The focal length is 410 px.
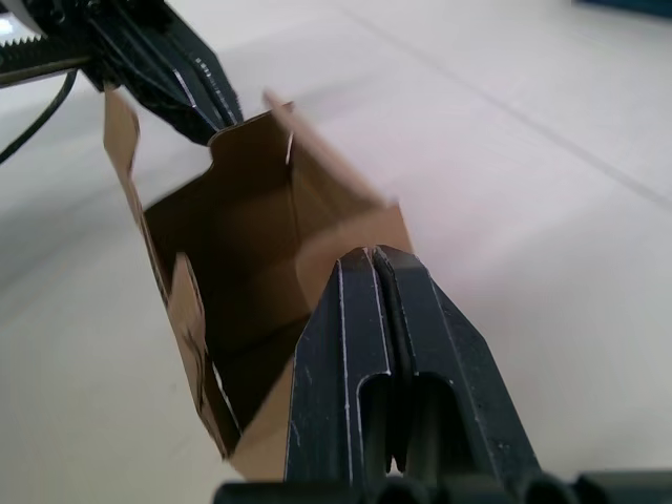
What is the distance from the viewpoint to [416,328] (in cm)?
6.4

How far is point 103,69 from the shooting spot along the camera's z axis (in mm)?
168

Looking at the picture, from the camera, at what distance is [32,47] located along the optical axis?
0.505 ft

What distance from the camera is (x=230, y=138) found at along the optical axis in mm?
143

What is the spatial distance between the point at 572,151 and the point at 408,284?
254 mm

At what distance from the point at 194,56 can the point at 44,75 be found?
0.06 metres

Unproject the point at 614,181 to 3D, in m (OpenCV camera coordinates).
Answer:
(0.170, -0.043, 0.250)

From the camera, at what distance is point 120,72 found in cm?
15.7

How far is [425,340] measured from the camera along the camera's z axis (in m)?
0.06

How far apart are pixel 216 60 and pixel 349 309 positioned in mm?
130

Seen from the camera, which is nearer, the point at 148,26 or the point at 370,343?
the point at 370,343

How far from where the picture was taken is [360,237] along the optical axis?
9.9 centimetres

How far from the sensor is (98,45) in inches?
6.22

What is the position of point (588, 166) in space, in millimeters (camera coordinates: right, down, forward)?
(160, -54, 260)

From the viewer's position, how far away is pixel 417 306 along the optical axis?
0.223 feet

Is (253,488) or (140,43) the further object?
(140,43)

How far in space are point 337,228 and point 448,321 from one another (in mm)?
50

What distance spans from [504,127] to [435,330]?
0.27 metres

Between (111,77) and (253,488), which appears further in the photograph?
(111,77)

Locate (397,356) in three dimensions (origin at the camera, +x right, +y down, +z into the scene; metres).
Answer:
(0.009, 0.016, 0.063)

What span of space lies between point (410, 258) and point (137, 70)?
12.8 centimetres
